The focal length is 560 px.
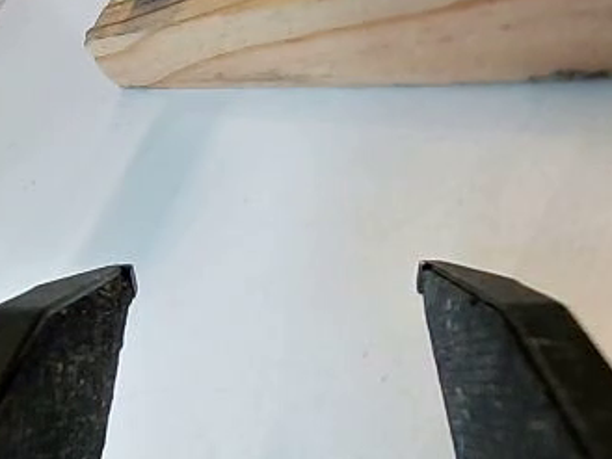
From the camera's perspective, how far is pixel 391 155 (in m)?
0.143

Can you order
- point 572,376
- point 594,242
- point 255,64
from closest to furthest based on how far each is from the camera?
1. point 572,376
2. point 594,242
3. point 255,64

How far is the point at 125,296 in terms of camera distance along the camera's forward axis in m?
0.103

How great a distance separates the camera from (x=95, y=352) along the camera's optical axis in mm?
84

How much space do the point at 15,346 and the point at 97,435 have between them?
0.029 m

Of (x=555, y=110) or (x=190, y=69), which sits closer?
(x=555, y=110)

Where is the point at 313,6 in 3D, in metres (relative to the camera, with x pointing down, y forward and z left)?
(-0.057, 0.145, -0.002)

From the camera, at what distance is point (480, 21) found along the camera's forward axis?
12.3cm

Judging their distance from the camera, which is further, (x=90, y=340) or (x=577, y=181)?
(x=577, y=181)

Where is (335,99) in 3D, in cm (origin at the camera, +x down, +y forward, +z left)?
(-3.8, 16.8, -0.8)

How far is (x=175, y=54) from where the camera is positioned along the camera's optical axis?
204 millimetres

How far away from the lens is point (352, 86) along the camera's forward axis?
0.545 feet

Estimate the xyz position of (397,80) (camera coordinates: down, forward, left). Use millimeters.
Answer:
(-40, 154, -24)

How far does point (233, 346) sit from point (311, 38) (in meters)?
0.086

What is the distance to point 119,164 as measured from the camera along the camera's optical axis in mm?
225

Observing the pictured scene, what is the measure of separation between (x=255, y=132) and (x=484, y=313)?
0.391 ft

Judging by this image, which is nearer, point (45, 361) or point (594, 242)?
point (45, 361)

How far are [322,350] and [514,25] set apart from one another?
0.079m

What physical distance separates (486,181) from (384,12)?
4.6cm

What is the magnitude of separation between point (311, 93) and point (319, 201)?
44mm

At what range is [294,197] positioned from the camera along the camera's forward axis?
0.155 m

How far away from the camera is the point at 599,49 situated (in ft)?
0.378

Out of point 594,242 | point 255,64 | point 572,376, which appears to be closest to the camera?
point 572,376
